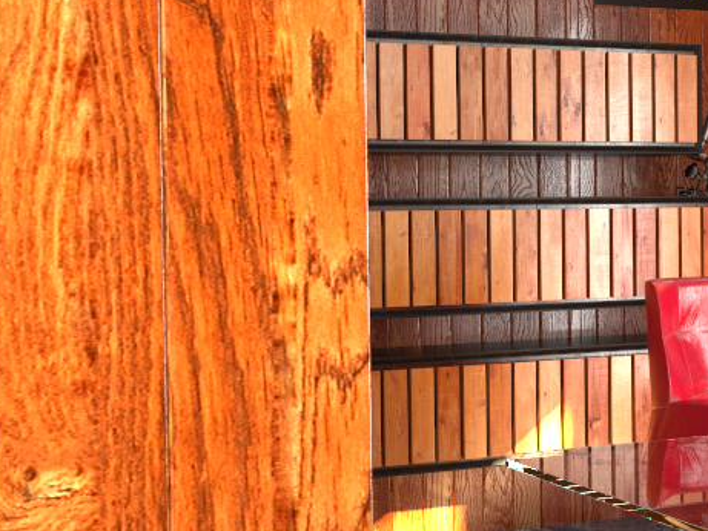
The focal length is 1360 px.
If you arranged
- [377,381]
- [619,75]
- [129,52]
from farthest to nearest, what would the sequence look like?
[619,75] > [377,381] > [129,52]

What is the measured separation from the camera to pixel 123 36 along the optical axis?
0.94 meters

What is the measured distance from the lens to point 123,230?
947mm

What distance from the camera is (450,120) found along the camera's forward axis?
4443 mm

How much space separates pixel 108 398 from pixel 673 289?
10.2 ft

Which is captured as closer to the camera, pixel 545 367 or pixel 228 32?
pixel 228 32

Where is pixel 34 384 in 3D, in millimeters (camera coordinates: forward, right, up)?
(930, -214, -80)

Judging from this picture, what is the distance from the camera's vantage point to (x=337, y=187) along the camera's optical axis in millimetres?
1002

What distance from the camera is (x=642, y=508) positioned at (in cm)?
235

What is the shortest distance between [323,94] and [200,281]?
163 mm

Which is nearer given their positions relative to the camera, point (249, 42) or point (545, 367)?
point (249, 42)

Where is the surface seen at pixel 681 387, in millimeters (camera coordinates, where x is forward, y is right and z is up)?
(3689, 896, -334)

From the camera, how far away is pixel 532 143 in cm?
458

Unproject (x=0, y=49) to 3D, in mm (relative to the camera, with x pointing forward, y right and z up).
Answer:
(916, -234, 143)

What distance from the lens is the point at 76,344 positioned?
0.94 metres

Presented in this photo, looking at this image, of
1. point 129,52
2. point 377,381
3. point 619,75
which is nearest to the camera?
point 129,52

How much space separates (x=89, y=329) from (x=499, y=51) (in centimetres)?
370

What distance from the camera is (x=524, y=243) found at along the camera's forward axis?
4.55 metres

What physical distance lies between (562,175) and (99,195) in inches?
163

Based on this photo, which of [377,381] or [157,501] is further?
[377,381]

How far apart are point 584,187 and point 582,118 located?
0.41 m

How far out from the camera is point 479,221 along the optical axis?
4490 mm

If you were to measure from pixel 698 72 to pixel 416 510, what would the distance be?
1.85 metres
